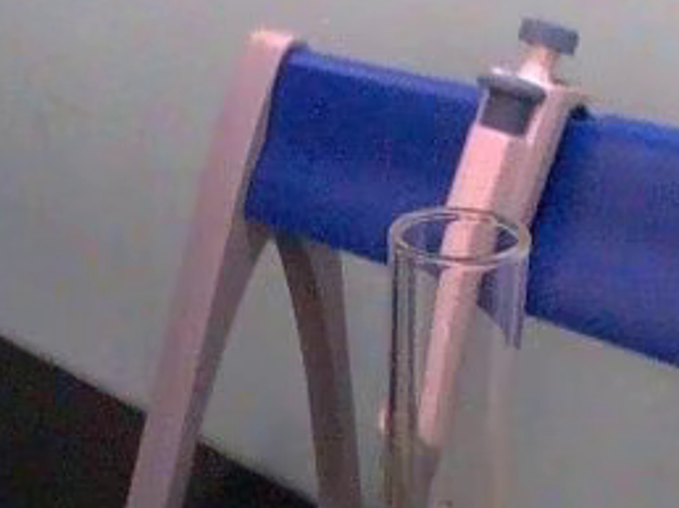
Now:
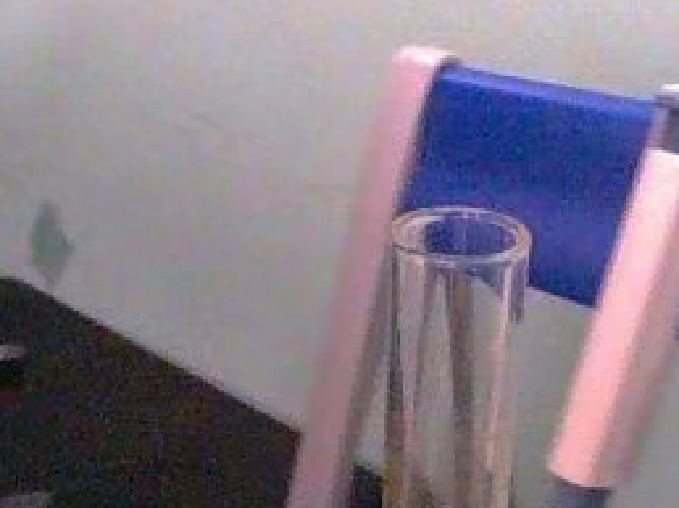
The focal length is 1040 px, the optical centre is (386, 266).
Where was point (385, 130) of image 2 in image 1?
[233, 108]
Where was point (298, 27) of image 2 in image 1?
[159, 13]
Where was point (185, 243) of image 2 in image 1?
[41, 227]
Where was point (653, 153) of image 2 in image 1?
[478, 131]
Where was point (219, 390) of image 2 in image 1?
[73, 376]
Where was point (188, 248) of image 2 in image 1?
[44, 232]
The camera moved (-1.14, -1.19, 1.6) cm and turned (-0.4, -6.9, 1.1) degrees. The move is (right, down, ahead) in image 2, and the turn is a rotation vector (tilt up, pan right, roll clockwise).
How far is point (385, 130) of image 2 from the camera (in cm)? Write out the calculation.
Same point in image 1: (233, 108)
Lens distortion: small
With the camera's turn undone = (233, 108) rotated by (0.4, 6.9, -1.1) degrees = (356, 104)
Disparity in x = 356 - 385 = -29 px
Pixels from centre = 356 - 386 = -30 px
Depth = (focal length * move right - pixels from centre * move ahead) / disparity = (1040 * (-1.14) - (-30) * 1.6) / (-29) = (-1185.6 - (-48)) / (-29) = -1137.6 / (-29) = 39.2 cm
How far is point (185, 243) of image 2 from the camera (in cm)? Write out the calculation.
Same point in image 1: (41, 227)
Lens distortion: small
With the camera's turn undone = (41, 227) rotated by (0.4, 6.9, -1.1) degrees = (175, 226)
Disparity in y = 226 - 243 = -17 px
Pixels from centre = 226 - 266 = -40 px
Depth = (focal length * move down - pixels from centre * move ahead) / disparity = (1040 * (-1.19) - (-40) * 1.6) / (-17) = (-1237.6 - (-64)) / (-17) = -1173.6 / (-17) = 69.0 cm
